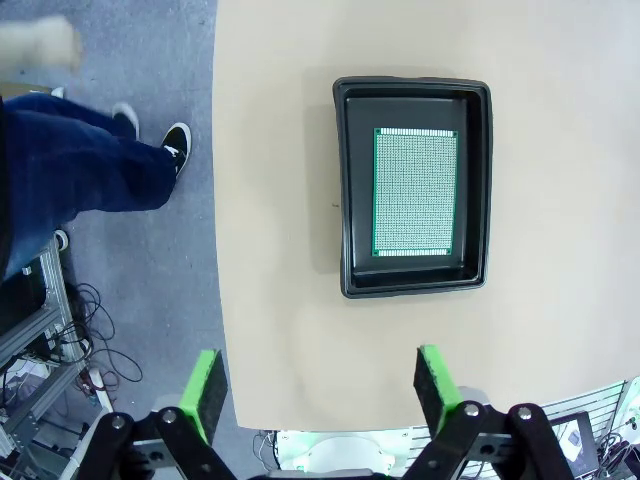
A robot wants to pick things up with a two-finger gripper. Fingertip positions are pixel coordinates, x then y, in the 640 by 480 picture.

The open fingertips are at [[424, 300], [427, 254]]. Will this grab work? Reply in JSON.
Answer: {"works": true}

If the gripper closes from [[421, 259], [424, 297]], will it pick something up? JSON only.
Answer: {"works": true}

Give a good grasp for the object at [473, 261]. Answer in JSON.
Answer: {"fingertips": [[317, 204], [372, 192]]}

